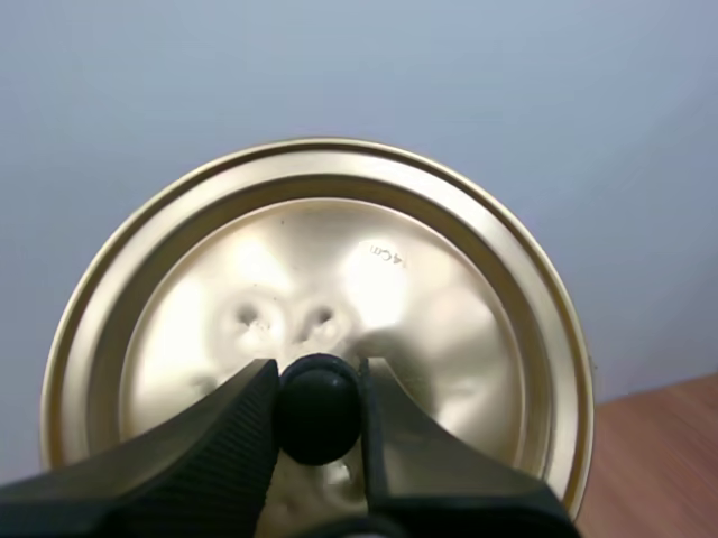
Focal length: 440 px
Tell me the distance between the camera and the spot at (578, 22). (in centimeters) Answer in JSON.
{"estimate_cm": 37.0}
So how far away from us is the spot at (20, 275) in this picture? (in centimeters) Answer in JSON.
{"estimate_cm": 33.8}
how far away is the spot at (481, 105) from the camera in this shot
(in centimeters) Answer in JSON.
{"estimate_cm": 38.1}
Depth check: is the spot at (36, 85) in front of the spot at (134, 196) from the camera's point of view? Answer in JSON.
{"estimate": true}
From the spot at (36, 85), how far is the spot at (481, 105)? (in centimeters) Answer in JSON.
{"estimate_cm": 33.3}
Is the camera more than 70 centimeters away from the spot at (153, 101)? Answer in JSON.
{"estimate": false}
Report the depth value at the spot at (232, 117). (in centimeters) Answer in JSON.
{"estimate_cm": 32.6}
